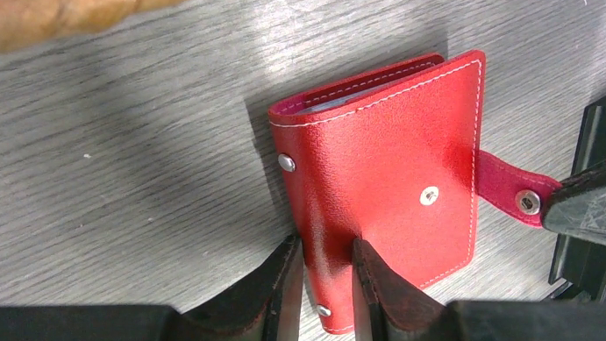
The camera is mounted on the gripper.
Operator: What advance is still needed to bring the fingertips level with the wallet at x=389, y=171?
Robot: 0.4 inches.
Operator: is the woven brown tray at x=12, y=17 left of the jaws
Robot: Yes.
Operator: What lateral offset separates the wallet at x=389, y=171 from the gripper's fingertips?
Robot: Right 0.9 inches.
Operator: camera to the woven brown tray at x=12, y=17 distance pls
Robot: 3.2 inches.
